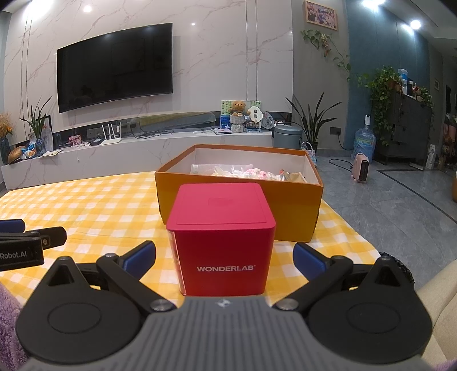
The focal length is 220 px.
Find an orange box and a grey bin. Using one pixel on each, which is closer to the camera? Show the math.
Orange box: pixel (294, 204), depth ≈ 33.5 cm
Grey bin: pixel (288, 137), depth ≈ 164.6 cm
Depths: 33.5 < 164.6
Answer: orange box
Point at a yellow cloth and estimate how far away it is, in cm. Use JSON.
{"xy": [107, 214], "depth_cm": 44.9}
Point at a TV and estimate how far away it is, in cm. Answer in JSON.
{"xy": [126, 63], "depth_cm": 150.4}
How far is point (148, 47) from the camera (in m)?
1.477
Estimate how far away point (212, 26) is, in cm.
155.7
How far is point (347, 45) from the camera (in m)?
1.741
